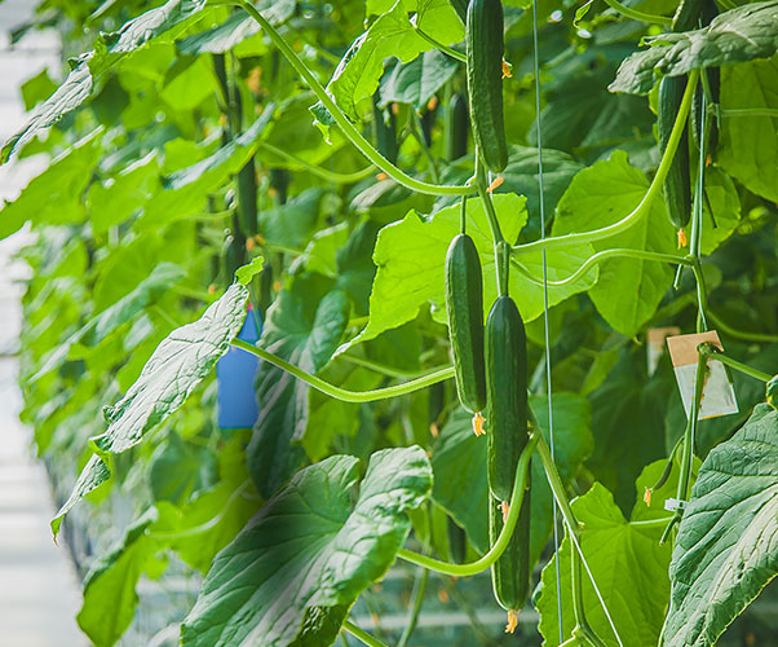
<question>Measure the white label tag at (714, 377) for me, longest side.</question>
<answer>approximately 8 cm</answer>
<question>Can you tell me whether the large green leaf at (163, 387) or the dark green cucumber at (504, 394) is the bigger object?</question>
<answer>the large green leaf</answer>
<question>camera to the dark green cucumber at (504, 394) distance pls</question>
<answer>approximately 111 cm</answer>
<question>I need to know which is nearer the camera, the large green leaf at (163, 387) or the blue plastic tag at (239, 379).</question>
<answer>the large green leaf</answer>
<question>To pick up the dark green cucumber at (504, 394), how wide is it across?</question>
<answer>approximately 3 cm</answer>
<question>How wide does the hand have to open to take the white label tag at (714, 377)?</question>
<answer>approximately 4 cm</answer>
